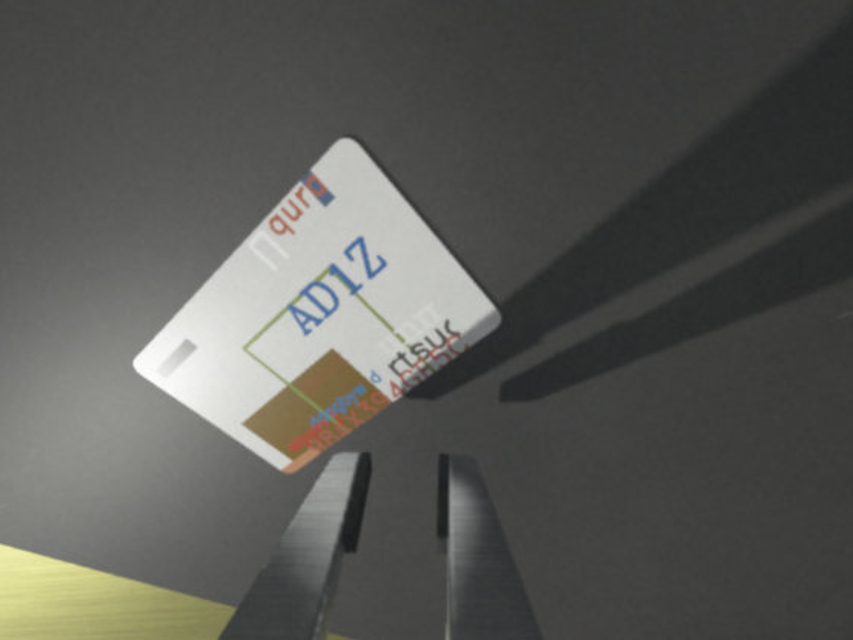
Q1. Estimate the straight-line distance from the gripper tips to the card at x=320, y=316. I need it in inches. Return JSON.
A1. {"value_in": 1.7}

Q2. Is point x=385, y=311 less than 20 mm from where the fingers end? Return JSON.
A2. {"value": false}

